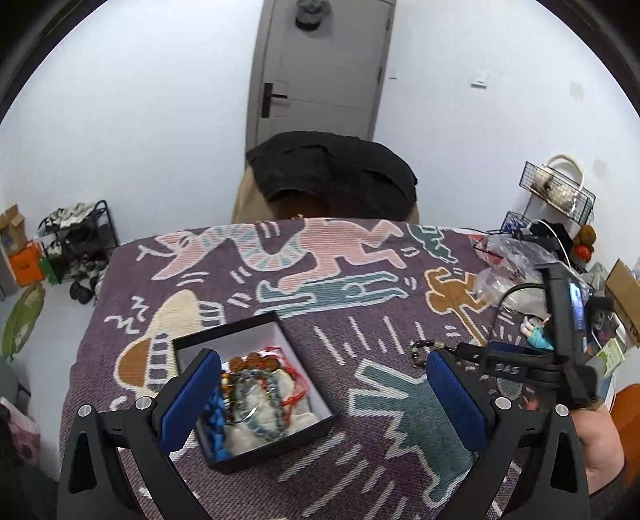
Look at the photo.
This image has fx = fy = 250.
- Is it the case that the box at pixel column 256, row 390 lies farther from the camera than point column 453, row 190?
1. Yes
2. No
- 2.
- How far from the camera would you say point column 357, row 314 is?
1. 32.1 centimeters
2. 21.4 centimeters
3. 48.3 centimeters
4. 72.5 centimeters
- 1.
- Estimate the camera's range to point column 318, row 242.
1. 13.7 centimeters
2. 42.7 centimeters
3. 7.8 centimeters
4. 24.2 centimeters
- 2.
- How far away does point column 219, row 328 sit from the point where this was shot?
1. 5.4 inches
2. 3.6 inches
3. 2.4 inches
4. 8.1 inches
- 4.
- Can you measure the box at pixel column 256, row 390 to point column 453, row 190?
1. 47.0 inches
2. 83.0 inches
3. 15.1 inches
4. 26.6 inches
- 1.
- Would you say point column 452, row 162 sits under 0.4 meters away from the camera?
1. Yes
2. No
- 2.
